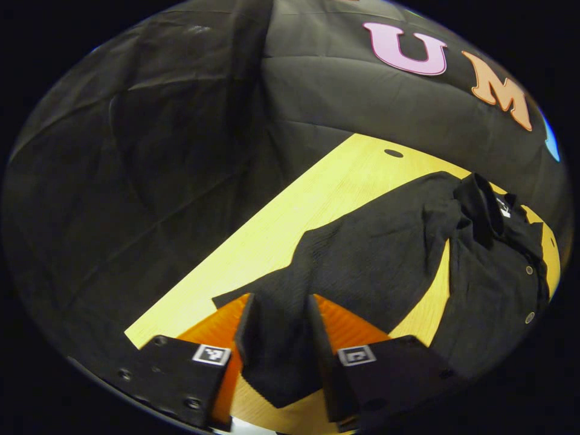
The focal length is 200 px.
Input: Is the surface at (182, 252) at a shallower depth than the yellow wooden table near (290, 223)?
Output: no
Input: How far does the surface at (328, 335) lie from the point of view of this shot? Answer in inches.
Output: The depth is 3.0 inches.
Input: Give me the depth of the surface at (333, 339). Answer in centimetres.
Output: Estimated at 7.2 centimetres.
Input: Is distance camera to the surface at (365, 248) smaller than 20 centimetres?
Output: yes
